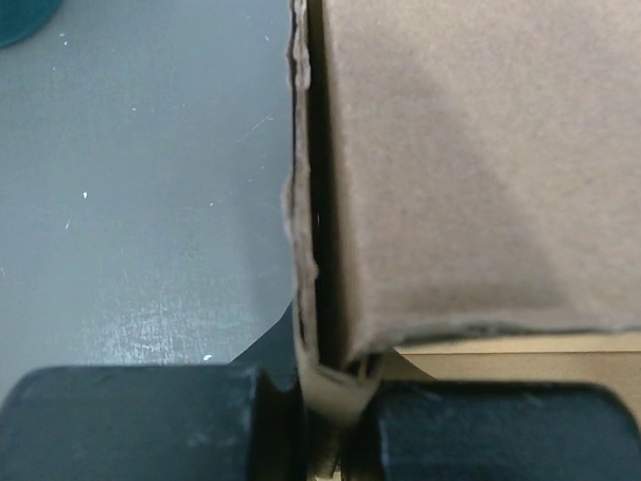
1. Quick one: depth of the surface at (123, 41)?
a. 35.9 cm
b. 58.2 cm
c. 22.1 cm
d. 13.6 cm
c.
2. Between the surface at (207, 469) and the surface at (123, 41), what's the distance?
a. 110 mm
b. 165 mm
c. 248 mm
c.
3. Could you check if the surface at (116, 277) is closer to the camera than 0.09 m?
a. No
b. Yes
a.
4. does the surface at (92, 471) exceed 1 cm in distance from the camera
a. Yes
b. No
a.
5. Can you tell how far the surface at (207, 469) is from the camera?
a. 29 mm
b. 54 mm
a.
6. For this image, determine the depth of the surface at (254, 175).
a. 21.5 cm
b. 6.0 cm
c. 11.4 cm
a.
